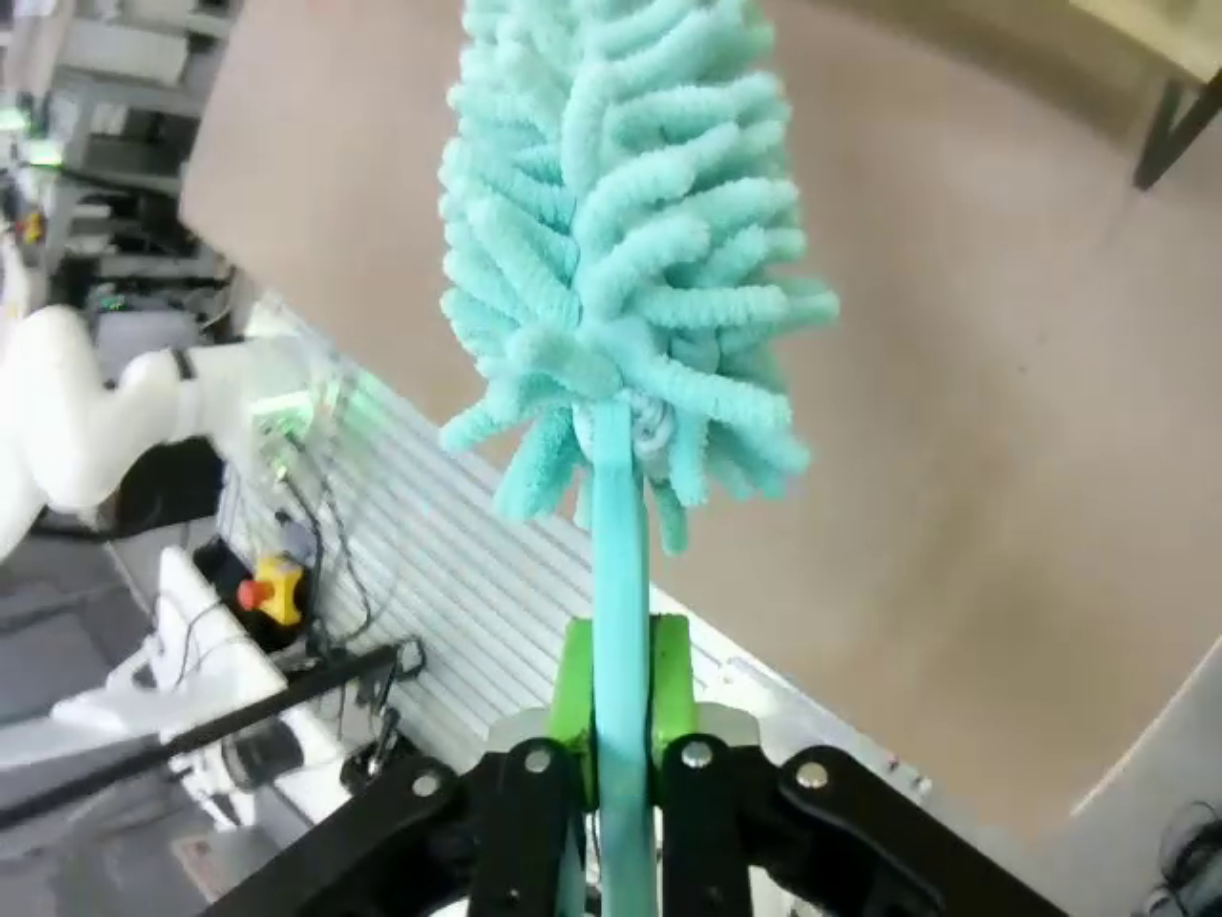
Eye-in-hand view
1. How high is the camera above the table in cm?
It's 43.9cm up.
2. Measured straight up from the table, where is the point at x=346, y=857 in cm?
It's 39.7cm up.
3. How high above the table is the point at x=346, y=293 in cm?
It's 0.0cm up.
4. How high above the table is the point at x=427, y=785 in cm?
Its height is 38.0cm.
